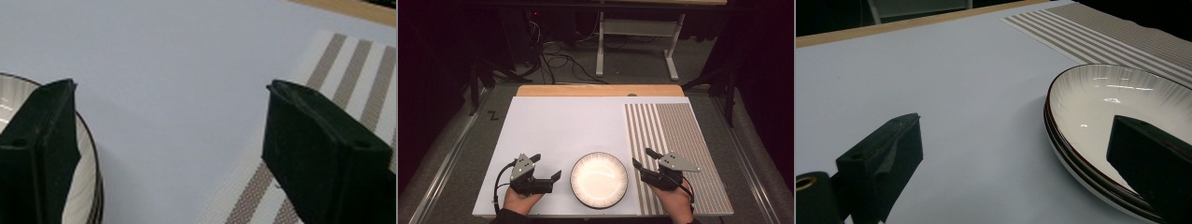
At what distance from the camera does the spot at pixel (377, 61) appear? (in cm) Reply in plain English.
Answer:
36.2 centimetres.
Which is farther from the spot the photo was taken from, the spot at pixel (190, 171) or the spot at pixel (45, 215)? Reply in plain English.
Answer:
the spot at pixel (190, 171)
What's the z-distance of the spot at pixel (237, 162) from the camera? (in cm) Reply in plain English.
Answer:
Around 26.0 centimetres.
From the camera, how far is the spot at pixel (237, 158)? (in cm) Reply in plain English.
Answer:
I'd say 26.1 centimetres.
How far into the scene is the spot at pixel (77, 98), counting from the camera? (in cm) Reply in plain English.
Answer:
Roughly 28.8 centimetres from the viewpoint.
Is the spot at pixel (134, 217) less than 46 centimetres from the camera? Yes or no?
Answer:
Yes
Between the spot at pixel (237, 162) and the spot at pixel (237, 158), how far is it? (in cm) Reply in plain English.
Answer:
Around 0.3 centimetres.
